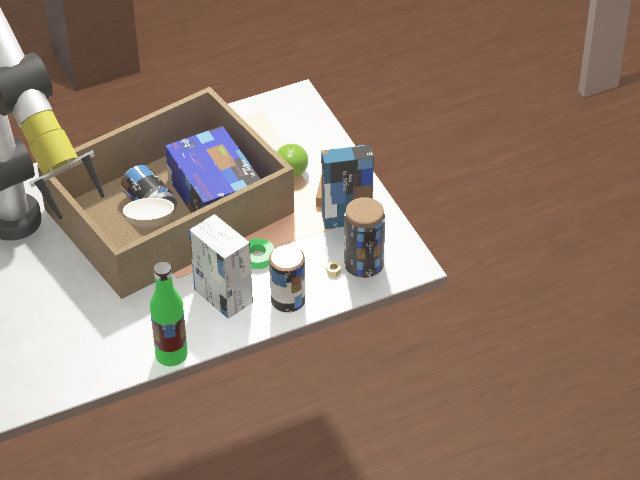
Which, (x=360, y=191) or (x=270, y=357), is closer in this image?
(x=360, y=191)

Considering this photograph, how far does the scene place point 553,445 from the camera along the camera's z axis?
4.078m

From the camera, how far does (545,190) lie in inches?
184.12

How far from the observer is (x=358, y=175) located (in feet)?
10.948

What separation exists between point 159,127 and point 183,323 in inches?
21.31

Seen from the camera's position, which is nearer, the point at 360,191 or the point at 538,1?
the point at 360,191

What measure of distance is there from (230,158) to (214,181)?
71mm

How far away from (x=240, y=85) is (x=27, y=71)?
201.5 cm

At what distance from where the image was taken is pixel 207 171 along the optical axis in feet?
11.178

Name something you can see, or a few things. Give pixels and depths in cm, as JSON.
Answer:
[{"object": "can", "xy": [287, 278], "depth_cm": 320.3}, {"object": "jar", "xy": [364, 237], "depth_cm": 324.9}]

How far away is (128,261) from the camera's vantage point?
3247 mm

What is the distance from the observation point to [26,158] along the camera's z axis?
3.317 metres

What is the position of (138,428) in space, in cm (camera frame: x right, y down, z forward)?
(-43.0, 44.7, 412.2)

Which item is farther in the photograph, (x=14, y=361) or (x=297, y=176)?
(x=297, y=176)

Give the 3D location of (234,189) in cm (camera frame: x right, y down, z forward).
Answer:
(-16.6, -9.8, 337.1)

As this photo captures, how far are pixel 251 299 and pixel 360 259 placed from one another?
8.65 inches

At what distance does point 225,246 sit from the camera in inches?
124.76

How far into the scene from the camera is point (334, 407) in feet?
13.656
